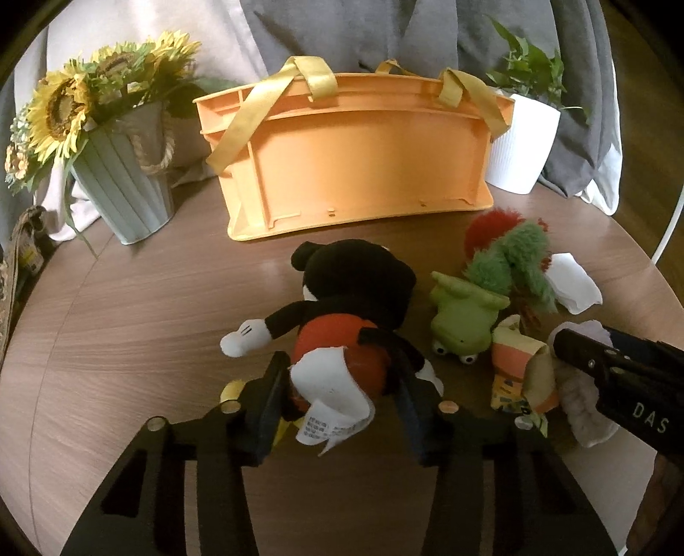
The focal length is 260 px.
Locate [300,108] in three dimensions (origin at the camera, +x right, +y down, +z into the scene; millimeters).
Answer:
(-28, -132, 156)

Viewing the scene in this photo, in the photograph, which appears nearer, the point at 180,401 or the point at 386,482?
the point at 386,482

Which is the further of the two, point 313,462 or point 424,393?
point 313,462

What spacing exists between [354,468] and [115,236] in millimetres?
424

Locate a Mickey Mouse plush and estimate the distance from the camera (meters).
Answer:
(346, 307), 0.113 meters

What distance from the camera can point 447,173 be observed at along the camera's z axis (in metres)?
0.227

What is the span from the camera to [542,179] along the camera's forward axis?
0.353m

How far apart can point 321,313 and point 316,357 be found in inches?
0.97

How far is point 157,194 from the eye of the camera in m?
0.251

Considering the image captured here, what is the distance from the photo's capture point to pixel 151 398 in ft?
0.432

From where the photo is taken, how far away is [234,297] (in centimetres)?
19.1

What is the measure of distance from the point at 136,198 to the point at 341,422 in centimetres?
31.7

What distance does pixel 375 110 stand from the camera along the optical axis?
0.550 feet

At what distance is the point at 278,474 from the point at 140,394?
0.112 m

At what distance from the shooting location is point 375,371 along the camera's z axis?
0.092 metres

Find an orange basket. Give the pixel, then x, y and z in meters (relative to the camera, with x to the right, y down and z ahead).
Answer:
(354, 158), at (0.013, -0.111, 0.201)

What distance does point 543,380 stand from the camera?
0.332ft

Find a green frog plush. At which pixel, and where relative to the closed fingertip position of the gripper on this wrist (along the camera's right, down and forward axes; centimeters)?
(461, 317), offset (6.9, -2.0, 0.6)

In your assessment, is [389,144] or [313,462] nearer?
[313,462]

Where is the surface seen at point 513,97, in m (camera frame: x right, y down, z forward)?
(0.221, -0.245, 0.208)
